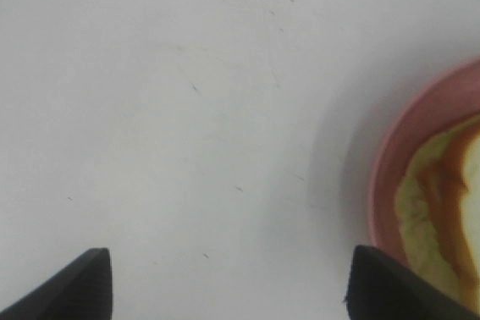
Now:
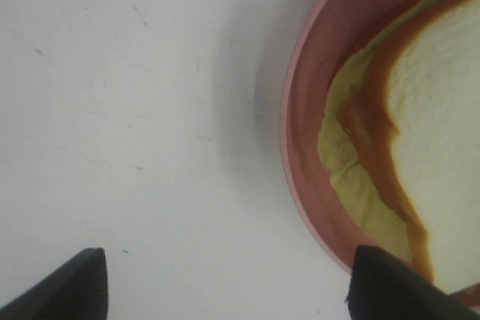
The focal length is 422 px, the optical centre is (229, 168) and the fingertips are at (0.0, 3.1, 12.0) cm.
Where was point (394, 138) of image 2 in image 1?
[464, 196]
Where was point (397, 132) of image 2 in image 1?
[467, 191]
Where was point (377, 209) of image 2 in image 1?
[435, 262]
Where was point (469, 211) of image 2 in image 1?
out of view
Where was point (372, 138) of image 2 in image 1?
[443, 197]
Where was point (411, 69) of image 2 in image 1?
out of view
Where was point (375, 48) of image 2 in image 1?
[454, 133]
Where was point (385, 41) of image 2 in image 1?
[464, 128]
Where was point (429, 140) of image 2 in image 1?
out of view
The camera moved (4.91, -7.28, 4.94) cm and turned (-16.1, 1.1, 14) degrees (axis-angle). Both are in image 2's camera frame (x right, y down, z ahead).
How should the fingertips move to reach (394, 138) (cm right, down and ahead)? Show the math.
Match in image 1: (464, 196)
Lens distortion: small
Corrected for the turn = (464, 196) rotated by (16.1, -1.1, -14) degrees = (448, 18)
Disparity in y = 18 − 138 = -120 px
Pixels from centre = 18 − 168 = -150 px
Depth = (focal length × move down − pixels from centre × move ahead) ÷ disparity = (422 × (-7.28) − (-150) × 4.94) ÷ (-120) = (-3072.16 − (-741)) ÷ (-120) = -2331.16 ÷ (-120) = 19.4 cm
Right of the camera = (x − centre x) × depth ÷ focal length = (394 − 229) × 19.4 ÷ 422 = 7.6 cm
Down from the camera = (y − centre y) × depth ÷ focal length = (138 − 168) × 19.4 ÷ 422 = -1.4 cm
Offset = (right, down, depth) − fingertips = (7.6, -1.4, 19.4) − (0.0, 3.1, 12.0) = (7.6, -4.5, 7.4) cm
Between the fingers? no
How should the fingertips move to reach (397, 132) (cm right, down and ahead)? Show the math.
Match in image 1: (467, 191)
Lens distortion: small
Corrected for the turn = (467, 191) rotated by (16.1, -1.1, -14) degrees = (450, 12)
Disparity in y = 12 − 132 = -120 px
Pixels from centre = 12 − 168 = -156 px
Depth = (focal length × move down − pixels from centre × move ahead) ÷ disparity = (422 × (-7.28) − (-156) × 4.94) ÷ (-120) = (-3072.16 − (-770.64)) ÷ (-120) = -2301.52 ÷ (-120) = 19.2 cm
Right of the camera = (x − centre x) × depth ÷ focal length = (397 − 229) × 19.2 ÷ 422 = 7.6 cm
Down from the camera = (y − centre y) × depth ÷ focal length = (132 − 168) × 19.2 ÷ 422 = -1.6 cm
Offset = (right, down, depth) − fingertips = (7.6, -1.6, 19.2) − (0.0, 3.1, 12.0) = (7.6, -4.7, 7.2) cm
Between the fingers? no
